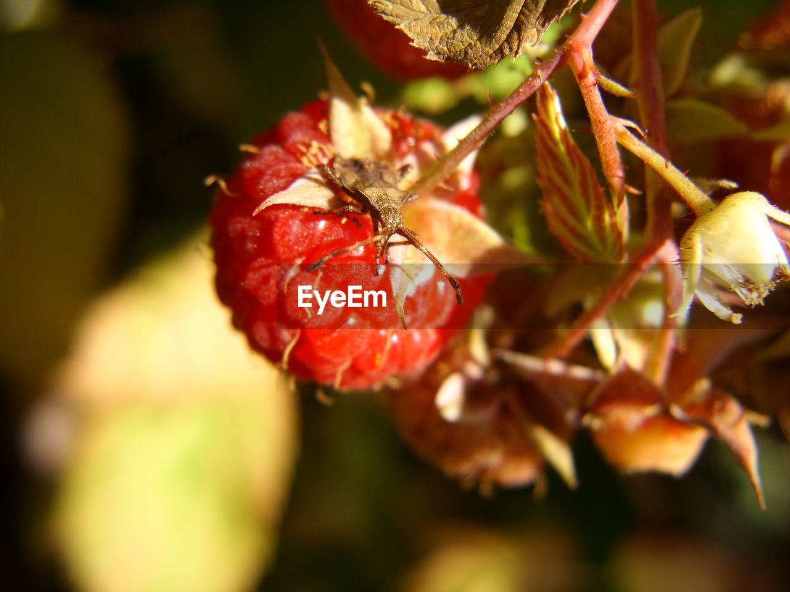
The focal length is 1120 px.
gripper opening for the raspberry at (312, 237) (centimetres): 2
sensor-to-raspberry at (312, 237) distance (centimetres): 7
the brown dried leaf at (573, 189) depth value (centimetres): 7
